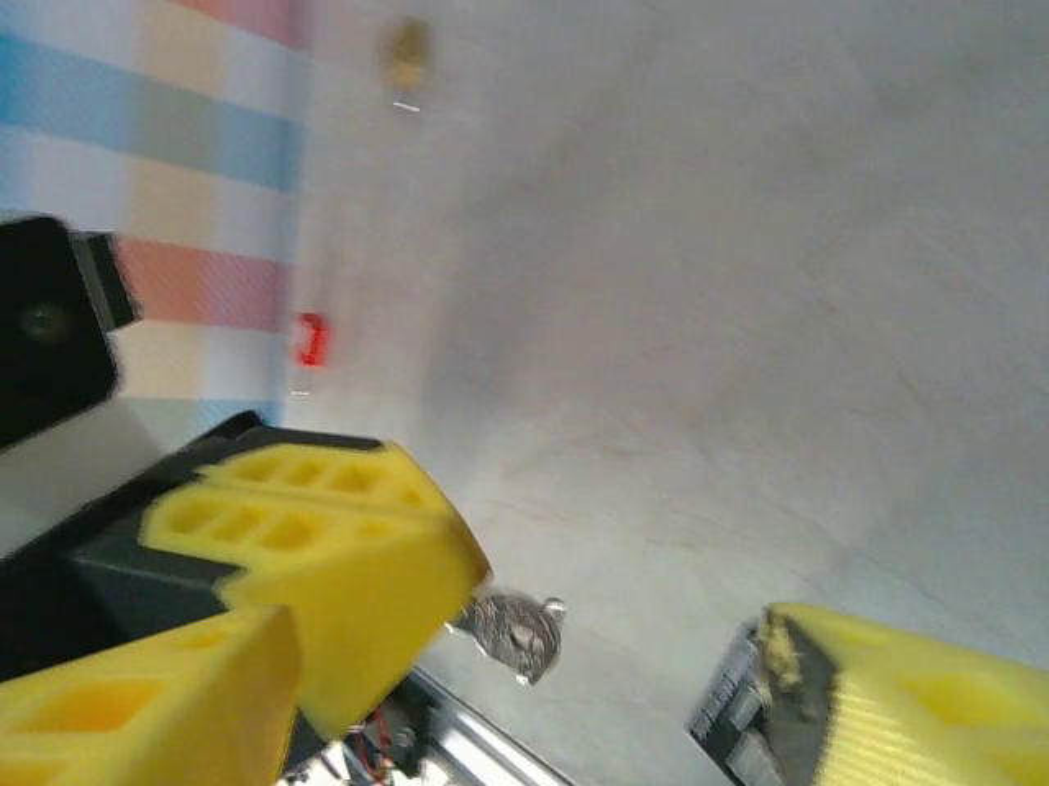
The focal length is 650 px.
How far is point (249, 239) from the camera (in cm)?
77.4
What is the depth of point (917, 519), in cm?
24.7
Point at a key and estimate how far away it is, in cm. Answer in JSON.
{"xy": [512, 632], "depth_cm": 12.7}
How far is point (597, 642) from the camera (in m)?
0.368
